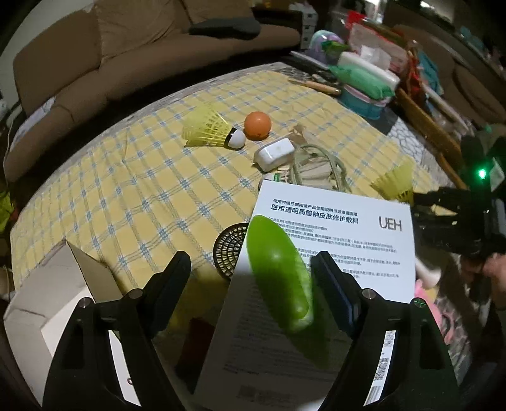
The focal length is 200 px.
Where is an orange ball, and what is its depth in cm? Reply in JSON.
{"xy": [257, 125], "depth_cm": 24.7}
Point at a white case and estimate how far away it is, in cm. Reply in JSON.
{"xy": [274, 154], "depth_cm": 21.1}
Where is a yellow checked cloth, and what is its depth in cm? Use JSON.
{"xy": [126, 189], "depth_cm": 21.1}
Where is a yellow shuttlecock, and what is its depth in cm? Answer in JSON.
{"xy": [208, 130], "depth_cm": 23.9}
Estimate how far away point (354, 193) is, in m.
0.227
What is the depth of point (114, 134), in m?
0.269
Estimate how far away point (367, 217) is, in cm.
12.6
